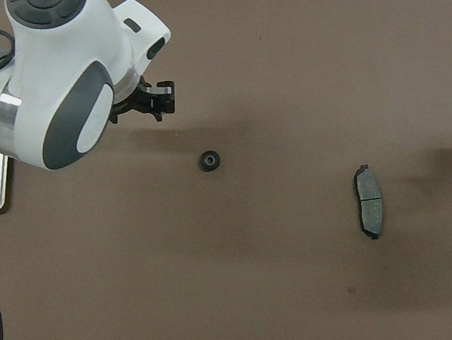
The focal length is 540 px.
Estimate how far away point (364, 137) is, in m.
0.886
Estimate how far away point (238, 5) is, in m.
0.911
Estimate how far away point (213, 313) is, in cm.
84.3
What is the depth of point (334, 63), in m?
0.897
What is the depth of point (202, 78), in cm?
89.4
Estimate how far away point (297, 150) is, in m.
0.880
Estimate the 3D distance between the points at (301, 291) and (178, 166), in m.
0.279
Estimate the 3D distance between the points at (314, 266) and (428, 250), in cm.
18.5
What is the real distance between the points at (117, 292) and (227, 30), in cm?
46.1
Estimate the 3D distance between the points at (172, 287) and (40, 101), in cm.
46.5
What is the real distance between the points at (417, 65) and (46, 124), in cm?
63.1
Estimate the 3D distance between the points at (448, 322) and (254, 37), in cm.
55.4
